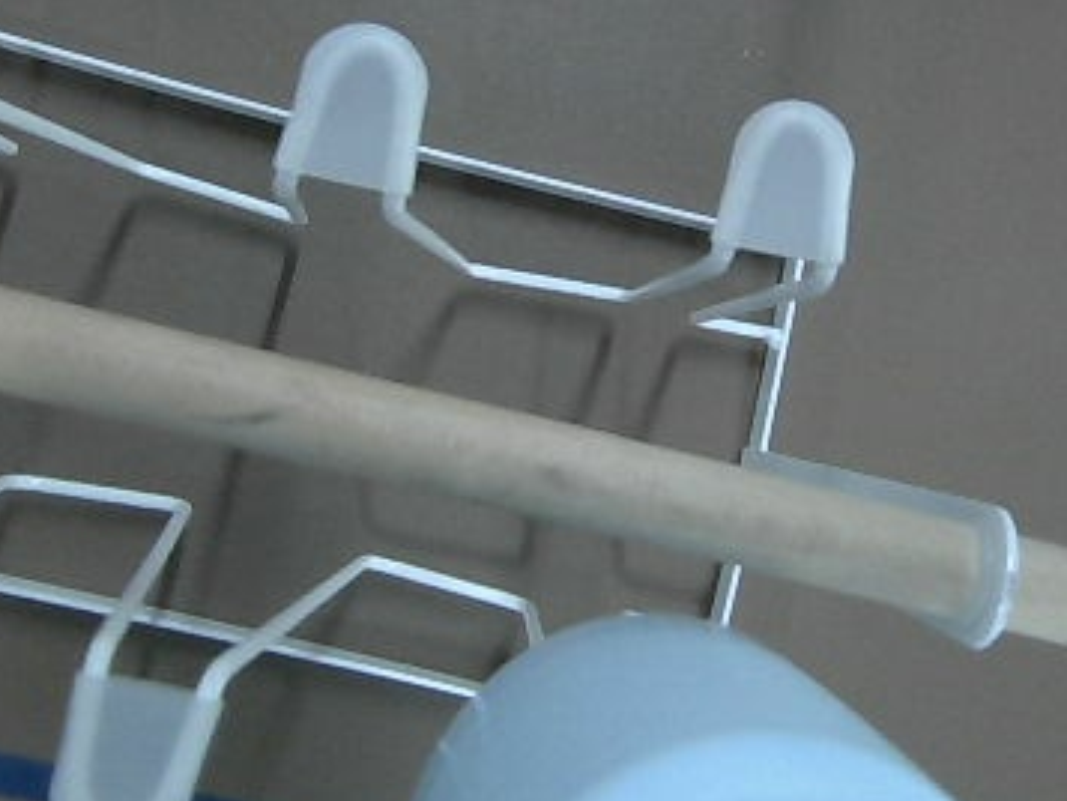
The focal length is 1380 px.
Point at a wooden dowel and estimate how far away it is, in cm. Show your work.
Location: (25, 345)
Endpoints: (295, 462), (318, 366)
Span in the image = √((318 - 295)² + (462 - 366)²) = 99 px
Real span ≈ 1.3 cm
Depth = focal length · real span / span in the image = 1380 · 1.3 / 99 = 18.1 cm
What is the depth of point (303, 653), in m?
0.338
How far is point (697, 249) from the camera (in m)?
0.370
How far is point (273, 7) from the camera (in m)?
0.367
